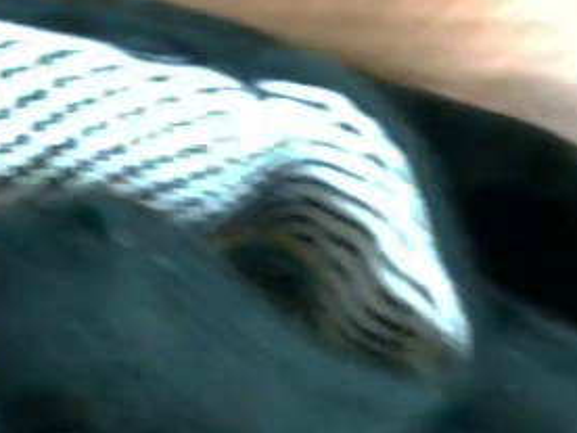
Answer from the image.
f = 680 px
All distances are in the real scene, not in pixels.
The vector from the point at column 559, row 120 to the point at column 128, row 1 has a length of 5 cm.
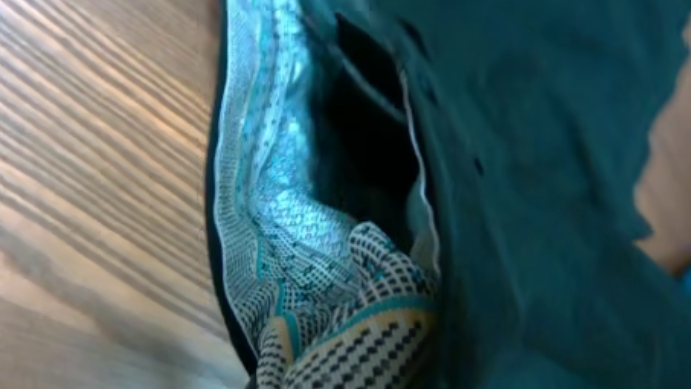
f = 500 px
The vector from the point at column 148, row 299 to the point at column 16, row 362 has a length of 8 cm.
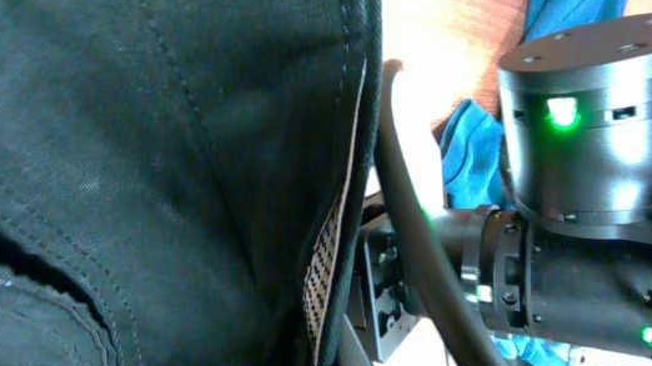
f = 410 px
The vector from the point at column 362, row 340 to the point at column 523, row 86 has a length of 12 cm.
